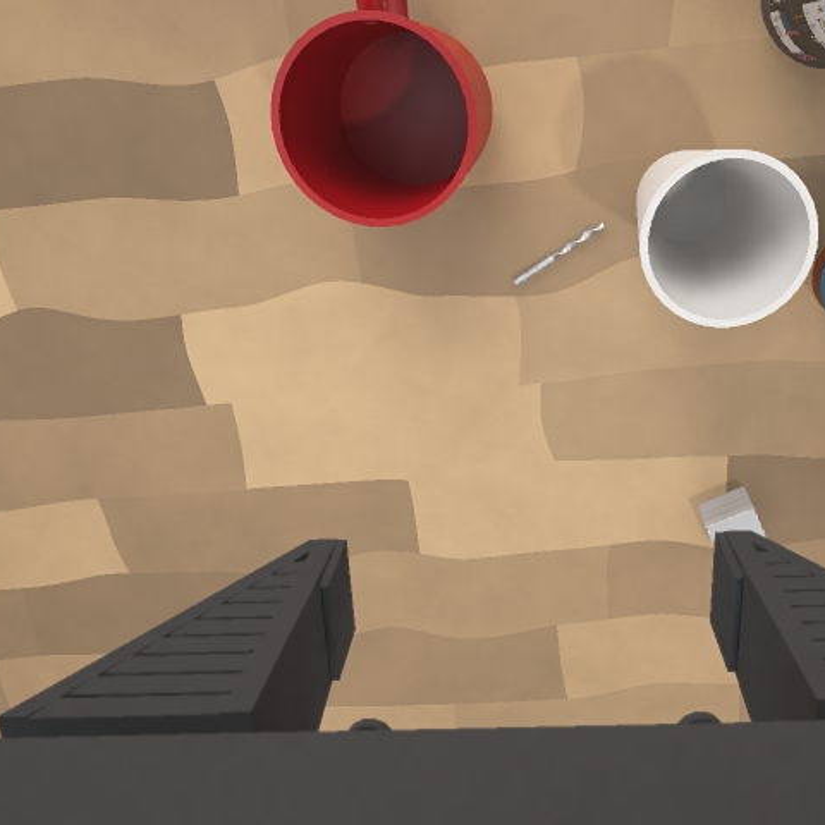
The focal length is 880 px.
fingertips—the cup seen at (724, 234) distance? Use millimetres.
roughly 305 millimetres
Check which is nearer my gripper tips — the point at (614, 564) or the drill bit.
the drill bit
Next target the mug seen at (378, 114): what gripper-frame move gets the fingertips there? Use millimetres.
left 68 millimetres, up 66 millimetres and forward 309 millimetres
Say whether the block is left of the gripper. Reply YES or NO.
NO
